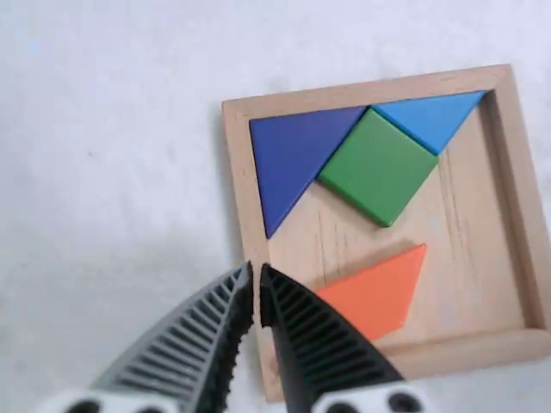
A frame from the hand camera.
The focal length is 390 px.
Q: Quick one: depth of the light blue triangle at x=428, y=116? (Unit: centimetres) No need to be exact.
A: Roughly 16 cm.
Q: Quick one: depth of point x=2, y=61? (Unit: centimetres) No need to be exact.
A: Roughly 16 cm.
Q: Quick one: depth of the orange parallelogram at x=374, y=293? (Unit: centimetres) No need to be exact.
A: Roughly 15 cm.
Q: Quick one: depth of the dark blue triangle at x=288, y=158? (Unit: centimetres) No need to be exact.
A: Roughly 15 cm.
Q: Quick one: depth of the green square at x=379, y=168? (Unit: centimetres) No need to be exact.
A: Roughly 15 cm.
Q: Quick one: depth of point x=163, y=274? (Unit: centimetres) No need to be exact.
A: Roughly 16 cm.
